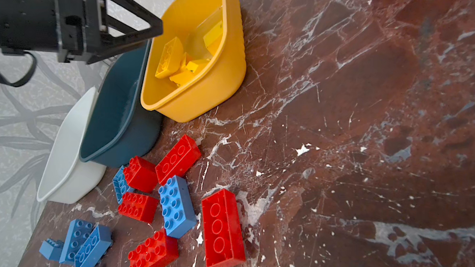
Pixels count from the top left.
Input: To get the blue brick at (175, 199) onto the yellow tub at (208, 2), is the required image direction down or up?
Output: up
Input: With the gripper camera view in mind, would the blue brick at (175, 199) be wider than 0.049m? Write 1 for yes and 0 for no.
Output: 0
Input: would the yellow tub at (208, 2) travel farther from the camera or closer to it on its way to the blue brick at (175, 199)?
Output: closer
